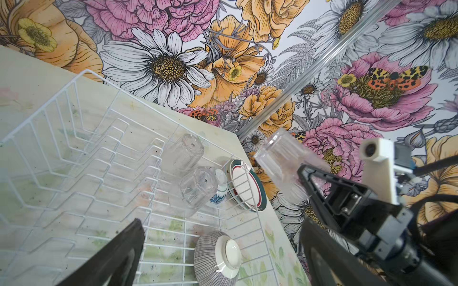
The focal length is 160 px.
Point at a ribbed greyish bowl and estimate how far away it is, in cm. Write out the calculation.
Position in the image: (213, 257)
Edges: (194, 258), (242, 258)
Size in the image = 242 - 194 = 48 px
True size: about 9.9 cm
Distance from the camera = focal length * true size / size in the image = 160 * 9.9 / 48 = 33.0 cm
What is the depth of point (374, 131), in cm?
61.4
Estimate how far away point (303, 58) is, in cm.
72.7
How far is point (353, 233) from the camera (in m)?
0.186
